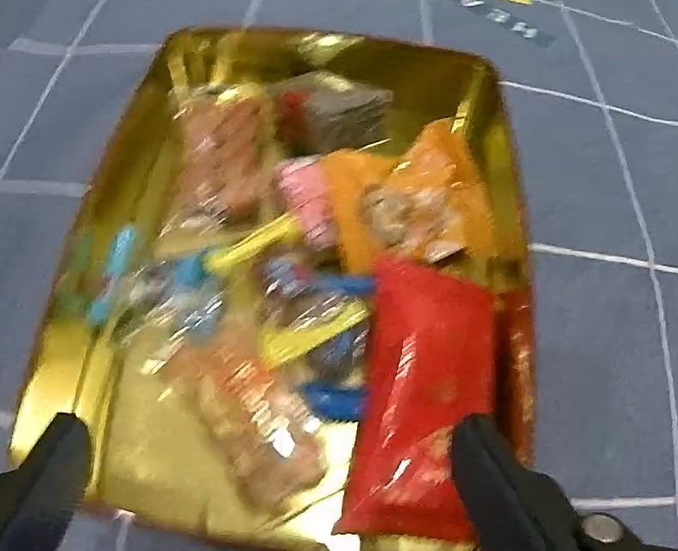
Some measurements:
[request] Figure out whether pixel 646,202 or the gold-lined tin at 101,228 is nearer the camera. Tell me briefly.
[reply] The gold-lined tin at 101,228 is closer.
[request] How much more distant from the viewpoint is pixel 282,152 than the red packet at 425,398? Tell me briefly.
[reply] Just about 3.3 in.
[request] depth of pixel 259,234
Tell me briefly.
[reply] It's about 9.0 in away.
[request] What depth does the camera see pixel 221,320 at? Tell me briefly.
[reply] About 8.1 in from the camera.
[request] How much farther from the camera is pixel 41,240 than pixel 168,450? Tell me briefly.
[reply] By about 1.7 in.
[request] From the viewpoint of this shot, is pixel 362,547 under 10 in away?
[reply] yes
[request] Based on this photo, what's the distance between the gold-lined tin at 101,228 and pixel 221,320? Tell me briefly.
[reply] Somewhere around 2.6 in.
